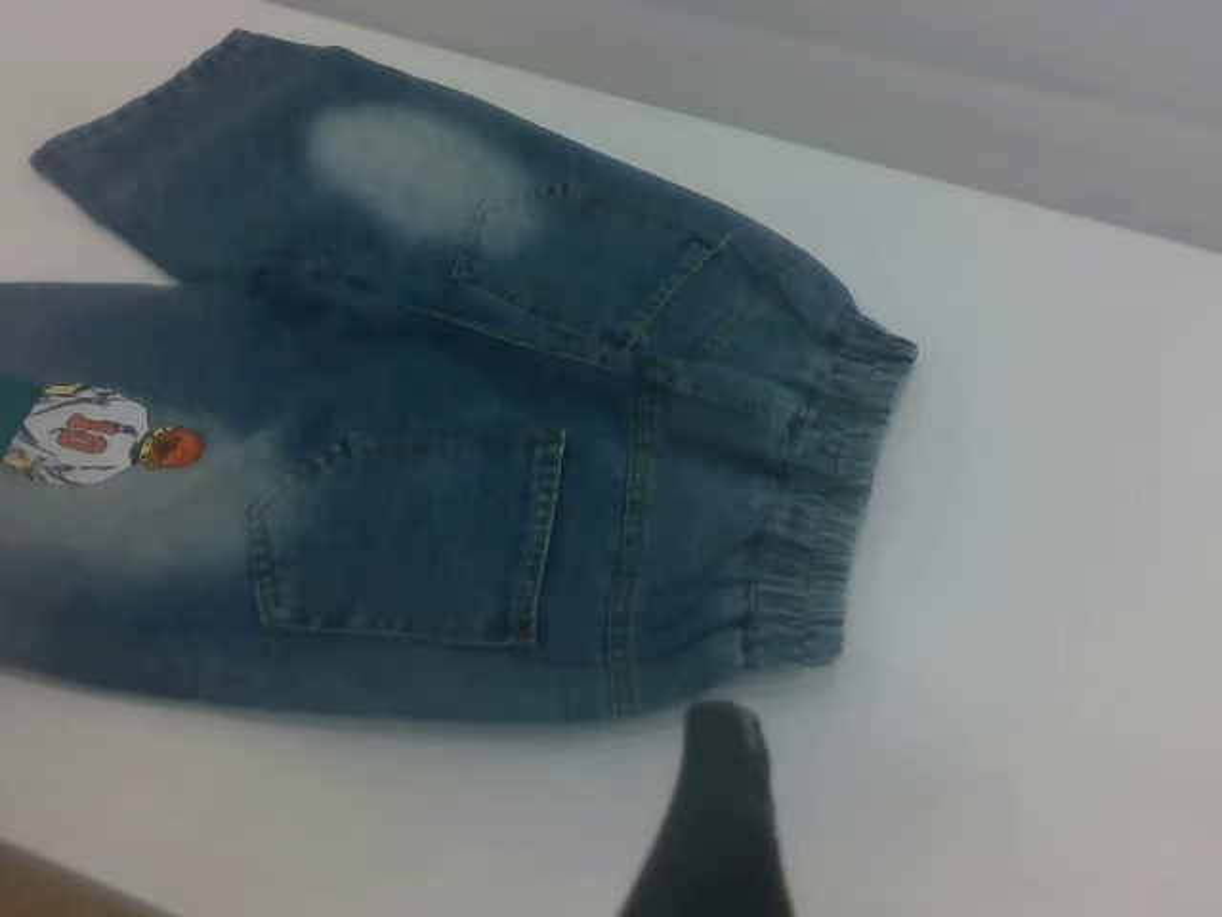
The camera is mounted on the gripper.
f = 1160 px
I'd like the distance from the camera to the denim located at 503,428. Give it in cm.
52.8
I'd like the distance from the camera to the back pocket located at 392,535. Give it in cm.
49.6
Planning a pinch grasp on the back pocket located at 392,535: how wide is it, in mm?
128
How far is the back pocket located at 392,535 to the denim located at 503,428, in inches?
2.8
